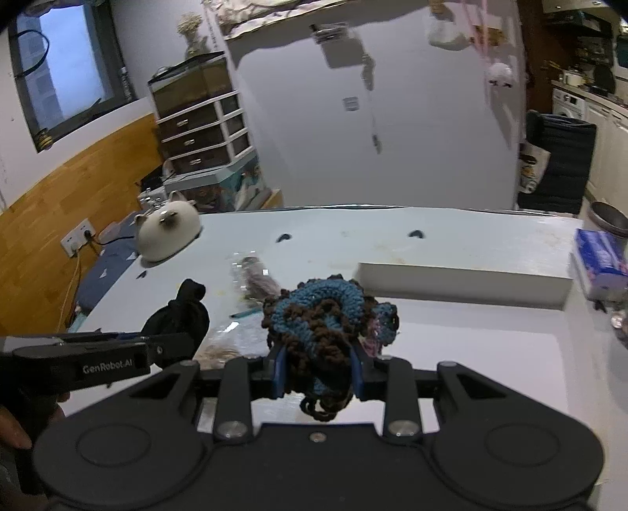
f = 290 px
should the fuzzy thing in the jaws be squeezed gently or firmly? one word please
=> gently
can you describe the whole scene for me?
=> a black gripper is holding a fuzzy blue and brown bundle over a white table in a small room. there's a set of dark drawers with a white frame near a window on the left, and a kitchen area with white cabinets at the back right. a second black device labelled genrobot reaches in from the left.
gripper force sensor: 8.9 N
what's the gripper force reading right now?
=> 8.9 N
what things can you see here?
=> a blue and brown knitted or crocheted item, a white table with an open white box, a small drawer unit, a tissue pack, a window and some black gripper parts.
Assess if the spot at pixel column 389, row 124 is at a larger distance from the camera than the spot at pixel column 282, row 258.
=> yes
